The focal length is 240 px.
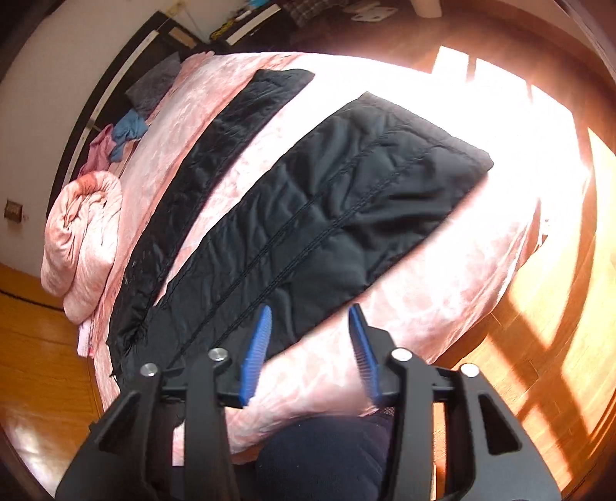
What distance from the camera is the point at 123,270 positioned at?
0.580 m

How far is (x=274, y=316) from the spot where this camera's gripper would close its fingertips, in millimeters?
102

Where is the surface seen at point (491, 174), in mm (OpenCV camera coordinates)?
(171, -74, 165)

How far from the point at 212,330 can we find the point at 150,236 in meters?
0.317

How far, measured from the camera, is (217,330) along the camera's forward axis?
26.2cm

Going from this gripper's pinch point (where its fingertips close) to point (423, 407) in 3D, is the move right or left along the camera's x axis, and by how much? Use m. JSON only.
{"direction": "right", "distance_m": 0.030}

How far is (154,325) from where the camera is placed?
1.160 ft

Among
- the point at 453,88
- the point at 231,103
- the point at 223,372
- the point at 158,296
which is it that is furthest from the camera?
the point at 231,103

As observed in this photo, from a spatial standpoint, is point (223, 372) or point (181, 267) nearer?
point (223, 372)

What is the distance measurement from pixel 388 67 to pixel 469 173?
9.21 inches

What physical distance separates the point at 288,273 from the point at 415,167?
15.4cm

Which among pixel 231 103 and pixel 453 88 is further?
pixel 231 103

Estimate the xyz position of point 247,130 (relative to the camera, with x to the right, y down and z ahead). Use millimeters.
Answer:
(-106, -207, 352)

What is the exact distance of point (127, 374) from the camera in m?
0.365

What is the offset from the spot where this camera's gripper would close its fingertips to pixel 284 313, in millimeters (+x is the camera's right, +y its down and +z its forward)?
(-25, 20, 88)

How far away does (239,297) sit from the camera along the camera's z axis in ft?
0.832

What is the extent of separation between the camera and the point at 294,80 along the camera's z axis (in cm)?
34.1

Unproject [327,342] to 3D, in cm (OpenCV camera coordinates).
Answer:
(1.6, 7.9, 19.8)

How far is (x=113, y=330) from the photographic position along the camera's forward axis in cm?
42.0

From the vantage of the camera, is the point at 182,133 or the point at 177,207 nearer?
the point at 177,207

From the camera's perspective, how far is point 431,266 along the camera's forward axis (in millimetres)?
177

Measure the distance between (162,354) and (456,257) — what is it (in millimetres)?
445

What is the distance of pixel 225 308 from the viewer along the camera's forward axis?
26.3cm

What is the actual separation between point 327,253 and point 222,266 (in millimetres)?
147

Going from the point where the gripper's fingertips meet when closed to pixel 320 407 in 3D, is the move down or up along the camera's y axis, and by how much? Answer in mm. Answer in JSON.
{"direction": "down", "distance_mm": 124}

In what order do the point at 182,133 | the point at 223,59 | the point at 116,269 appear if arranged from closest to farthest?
the point at 182,133
the point at 116,269
the point at 223,59

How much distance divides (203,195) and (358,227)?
0.922 feet
